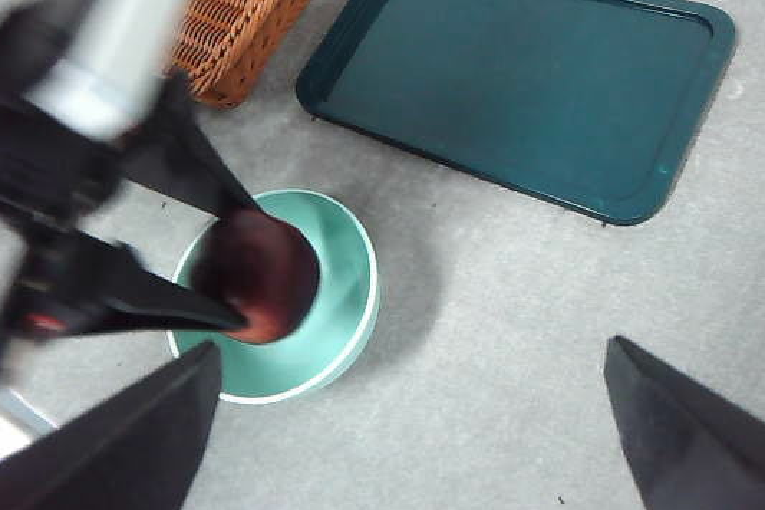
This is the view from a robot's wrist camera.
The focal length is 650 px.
Please estimate the fingertips' distance from the dark teal tray at (517,75). Answer: Around 338 mm to the dark teal tray at (517,75).
The plum at (260,273), left of the hand or right of it? Answer: Left for the plum at (260,273).
Please report the distance between the fingertips and the bowl at (345,292). Answer: Close to 265 mm.
